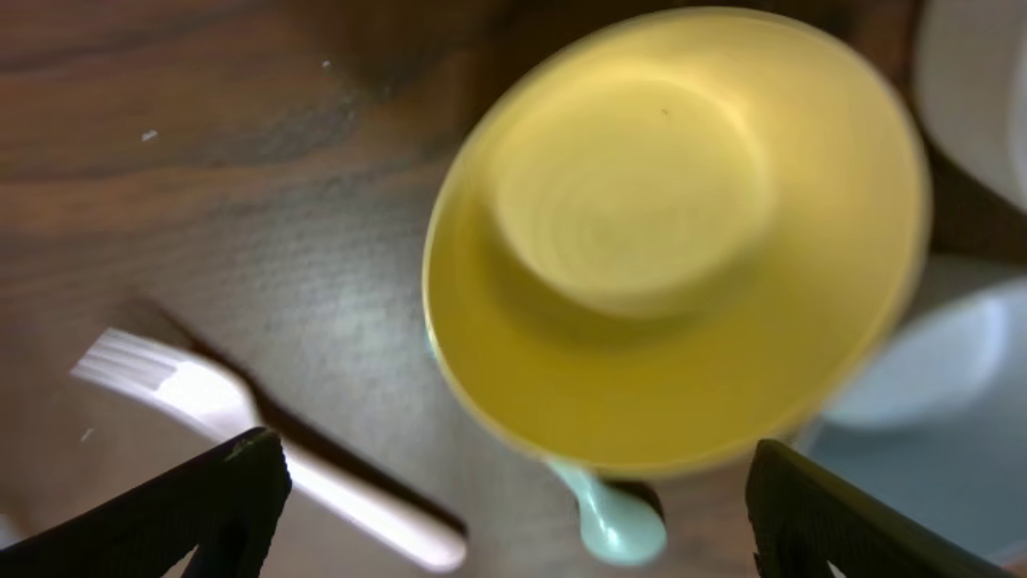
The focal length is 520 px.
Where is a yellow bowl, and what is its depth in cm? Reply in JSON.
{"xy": [686, 177], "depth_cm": 15.7}
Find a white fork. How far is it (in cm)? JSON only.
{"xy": [172, 379], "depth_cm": 17.1}
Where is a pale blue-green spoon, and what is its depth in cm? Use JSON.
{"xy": [621, 524], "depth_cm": 21.5}
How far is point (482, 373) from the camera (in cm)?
14.3
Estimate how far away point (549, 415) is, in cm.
15.1
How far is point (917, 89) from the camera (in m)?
0.153
